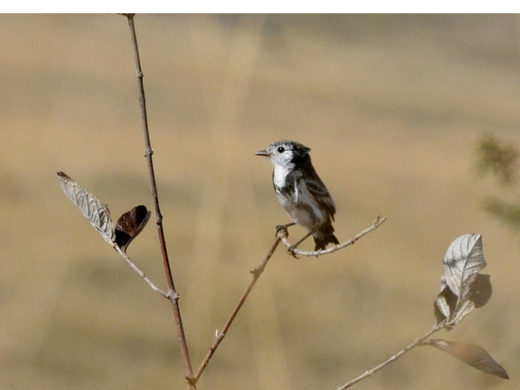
* **the dried silver leaf at column 471, row 356 end-to-end length:** 0.088 metres
* **length of the gray-green leaf at column 89, row 206:** 0.088 metres
* **sensor-to-thin branch at column 163, row 239 distance:** 0.833 metres
